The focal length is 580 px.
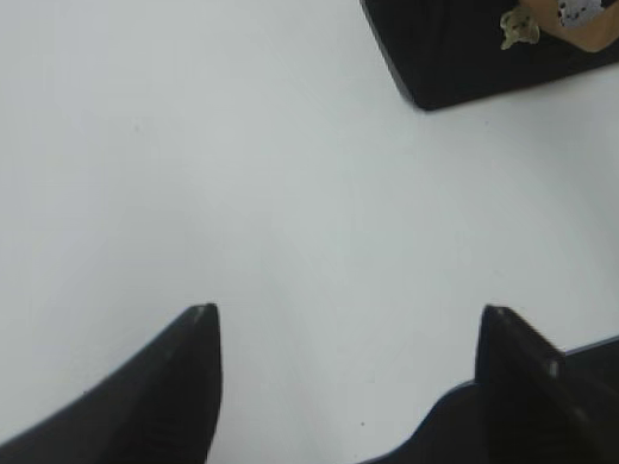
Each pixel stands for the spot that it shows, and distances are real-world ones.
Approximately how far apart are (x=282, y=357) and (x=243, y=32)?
0.298 meters

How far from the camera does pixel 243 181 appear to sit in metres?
0.449

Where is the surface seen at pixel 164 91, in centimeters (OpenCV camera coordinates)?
(-12.2, -12.0, 49.6)

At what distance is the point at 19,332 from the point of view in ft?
1.325

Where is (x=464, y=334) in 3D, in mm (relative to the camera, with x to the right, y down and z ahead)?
(101, 67, 384)

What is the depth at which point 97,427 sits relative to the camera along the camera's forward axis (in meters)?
0.079

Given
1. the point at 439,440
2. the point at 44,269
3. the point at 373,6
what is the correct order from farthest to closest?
the point at 373,6 → the point at 44,269 → the point at 439,440

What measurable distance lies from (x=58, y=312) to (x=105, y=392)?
0.350m

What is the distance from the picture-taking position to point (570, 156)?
0.442 m

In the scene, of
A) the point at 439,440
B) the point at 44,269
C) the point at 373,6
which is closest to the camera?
the point at 439,440

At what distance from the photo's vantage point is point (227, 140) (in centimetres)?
46.8

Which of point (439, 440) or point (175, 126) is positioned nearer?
point (439, 440)

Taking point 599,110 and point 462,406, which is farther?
point 599,110

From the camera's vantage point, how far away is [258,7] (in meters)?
0.537

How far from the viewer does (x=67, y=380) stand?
0.388 metres

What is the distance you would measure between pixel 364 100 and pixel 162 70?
17.8 centimetres

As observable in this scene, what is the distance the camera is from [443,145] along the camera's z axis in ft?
1.489

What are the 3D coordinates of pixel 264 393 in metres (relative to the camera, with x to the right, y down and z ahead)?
(-0.027, 0.100, 0.376)

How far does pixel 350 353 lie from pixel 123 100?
0.284 meters

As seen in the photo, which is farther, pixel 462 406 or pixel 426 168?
pixel 426 168

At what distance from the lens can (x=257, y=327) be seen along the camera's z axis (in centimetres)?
39.5

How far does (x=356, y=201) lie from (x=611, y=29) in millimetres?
227

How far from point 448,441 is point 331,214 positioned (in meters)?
0.170
